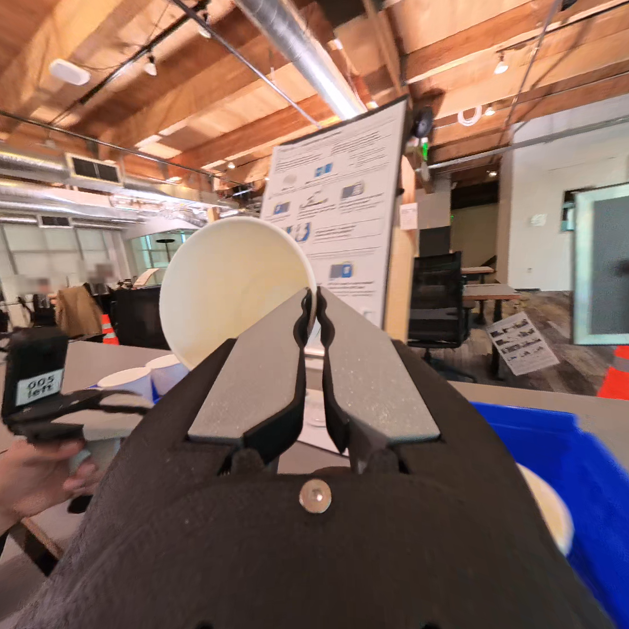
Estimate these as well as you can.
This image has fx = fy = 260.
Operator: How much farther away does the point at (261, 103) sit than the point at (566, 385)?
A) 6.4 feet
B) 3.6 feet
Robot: A
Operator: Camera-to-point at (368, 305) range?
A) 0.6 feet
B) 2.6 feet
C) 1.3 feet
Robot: C
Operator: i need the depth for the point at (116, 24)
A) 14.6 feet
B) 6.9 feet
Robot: B
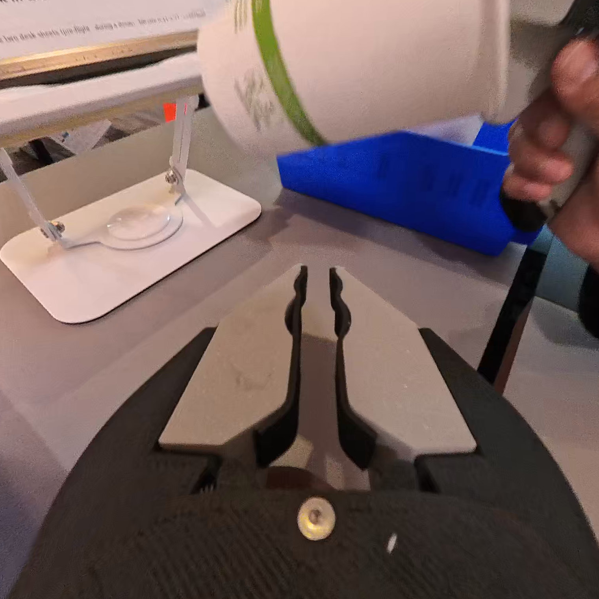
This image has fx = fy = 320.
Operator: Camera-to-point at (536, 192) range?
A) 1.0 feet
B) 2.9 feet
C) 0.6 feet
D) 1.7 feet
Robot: C
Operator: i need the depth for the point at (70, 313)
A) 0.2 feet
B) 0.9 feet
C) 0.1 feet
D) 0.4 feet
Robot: B
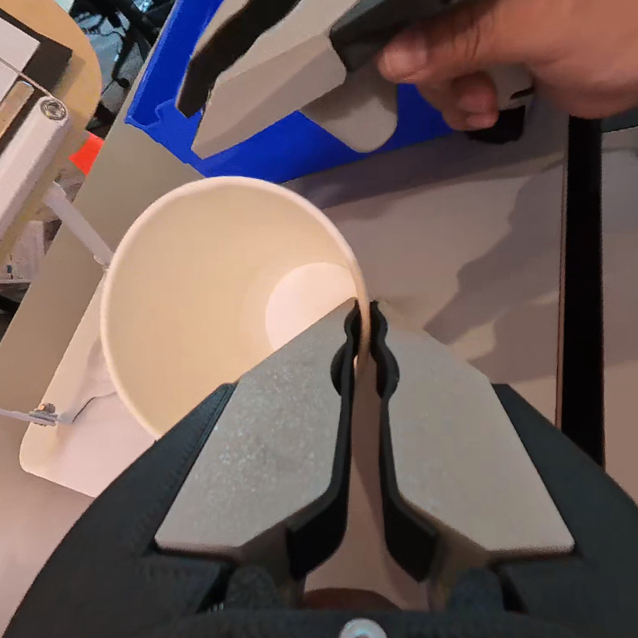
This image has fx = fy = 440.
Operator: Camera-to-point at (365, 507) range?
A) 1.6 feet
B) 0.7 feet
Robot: B
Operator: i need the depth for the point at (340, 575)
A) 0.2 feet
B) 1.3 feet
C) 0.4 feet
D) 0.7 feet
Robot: D
